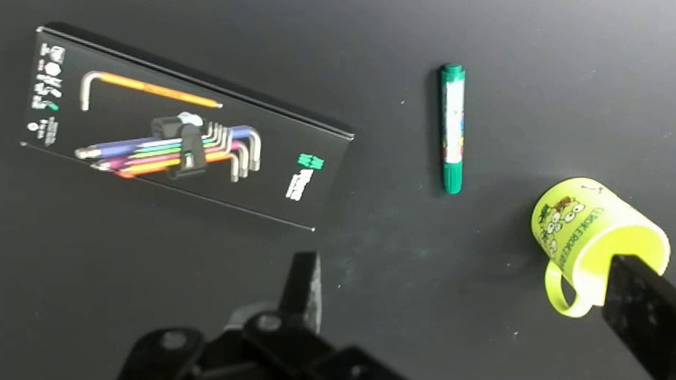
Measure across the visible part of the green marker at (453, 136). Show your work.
True size ≈ 11.9 cm
Edges: (453, 64), (453, 193)
Size in pixels = 193 − 64 = 129 px
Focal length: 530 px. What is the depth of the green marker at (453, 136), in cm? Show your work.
Distance from the camera = focal length × true size / size in pixels = 530 × 11.9 / 129 = 48.9 cm
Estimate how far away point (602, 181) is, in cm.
53.4
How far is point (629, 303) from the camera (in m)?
0.147
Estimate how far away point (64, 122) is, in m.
0.411
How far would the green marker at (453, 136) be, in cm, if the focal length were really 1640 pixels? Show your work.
Distance from the camera = focal length × true size / size in pixels = 1640 × 11.9 / 129 = 151.3 cm
